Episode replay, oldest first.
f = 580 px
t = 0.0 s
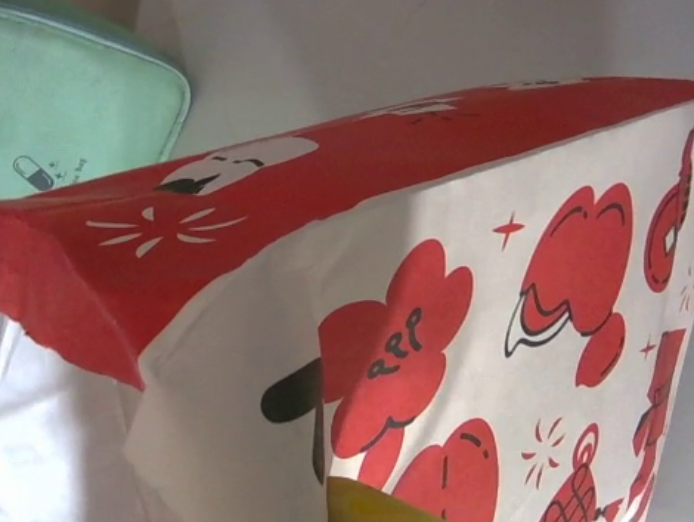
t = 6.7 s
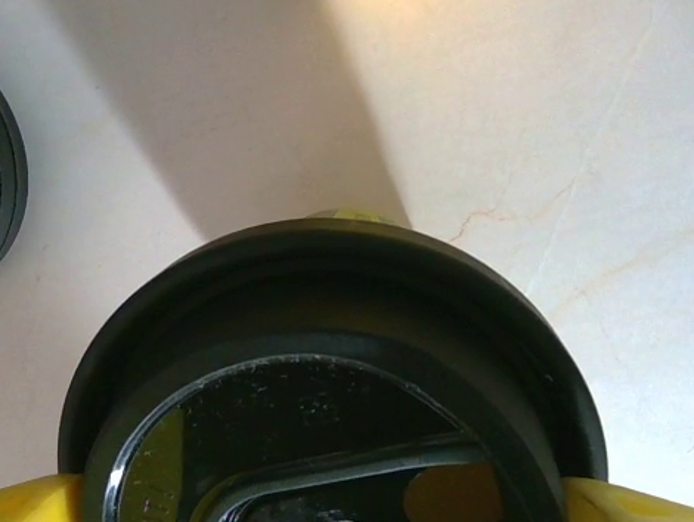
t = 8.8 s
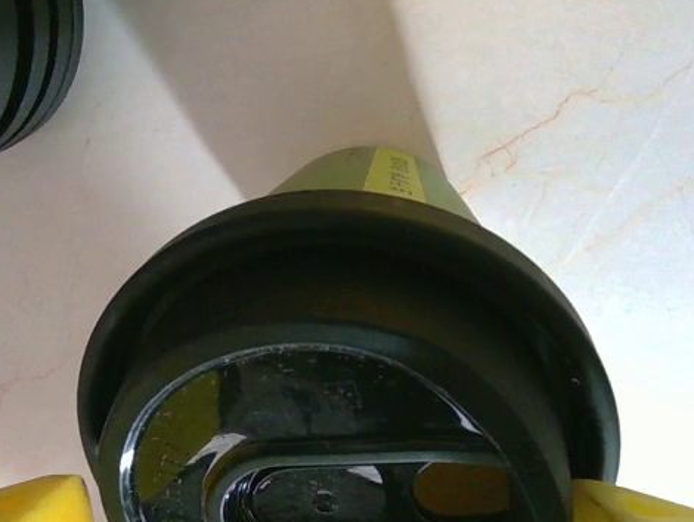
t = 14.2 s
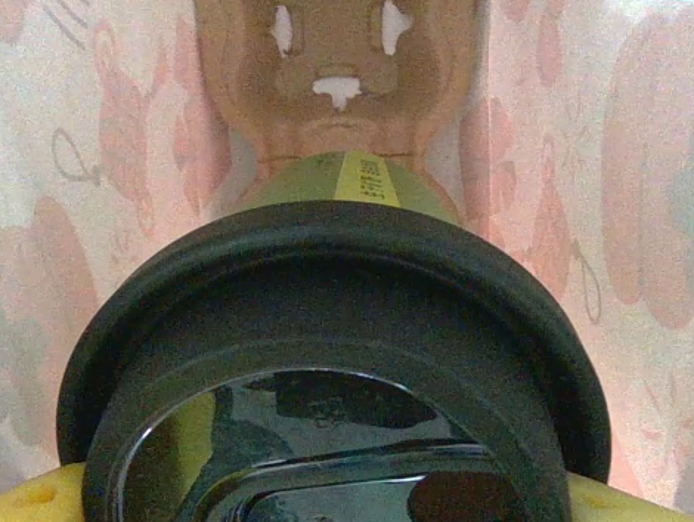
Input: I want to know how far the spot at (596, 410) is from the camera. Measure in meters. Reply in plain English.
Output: The camera is 0.088 metres from the spot at (596, 410).
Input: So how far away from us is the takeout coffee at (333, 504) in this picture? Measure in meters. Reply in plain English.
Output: Looks like 0.079 metres.
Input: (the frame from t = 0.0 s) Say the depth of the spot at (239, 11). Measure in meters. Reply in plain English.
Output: I'd estimate 0.527 metres.
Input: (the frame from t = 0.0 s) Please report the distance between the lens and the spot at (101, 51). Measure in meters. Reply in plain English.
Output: Around 0.468 metres.
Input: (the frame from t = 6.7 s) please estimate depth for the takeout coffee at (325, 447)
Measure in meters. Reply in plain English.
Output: Approximately 0.084 metres.
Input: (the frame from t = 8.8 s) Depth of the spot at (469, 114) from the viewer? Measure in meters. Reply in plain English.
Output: That's 0.179 metres.
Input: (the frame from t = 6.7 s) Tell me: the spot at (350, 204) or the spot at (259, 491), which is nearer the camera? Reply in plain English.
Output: The spot at (259, 491) is in front.
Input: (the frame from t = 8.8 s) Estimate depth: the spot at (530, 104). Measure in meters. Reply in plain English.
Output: The spot at (530, 104) sits about 0.177 metres away.
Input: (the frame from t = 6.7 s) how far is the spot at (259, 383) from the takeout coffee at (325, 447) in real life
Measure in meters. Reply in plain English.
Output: Somewhere around 0.014 metres.
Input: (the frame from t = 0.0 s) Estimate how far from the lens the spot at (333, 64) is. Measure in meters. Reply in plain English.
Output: Close to 0.457 metres.
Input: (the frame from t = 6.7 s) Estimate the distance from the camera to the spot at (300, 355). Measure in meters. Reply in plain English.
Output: Somewhere near 0.075 metres.
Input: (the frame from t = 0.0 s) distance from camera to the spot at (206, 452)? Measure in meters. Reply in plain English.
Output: Roughly 0.062 metres.
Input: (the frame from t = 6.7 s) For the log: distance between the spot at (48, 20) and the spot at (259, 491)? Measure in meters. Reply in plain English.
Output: About 0.167 metres, straight-line.
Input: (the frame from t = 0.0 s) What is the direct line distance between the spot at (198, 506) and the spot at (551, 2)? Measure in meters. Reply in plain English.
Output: It's about 0.369 metres.
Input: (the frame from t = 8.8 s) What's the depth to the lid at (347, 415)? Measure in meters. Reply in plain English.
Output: It's 0.082 metres away.
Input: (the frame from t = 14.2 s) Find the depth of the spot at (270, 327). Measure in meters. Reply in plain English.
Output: 0.069 metres or so.
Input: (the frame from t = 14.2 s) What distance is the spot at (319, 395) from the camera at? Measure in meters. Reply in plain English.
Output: The camera is 0.072 metres from the spot at (319, 395).
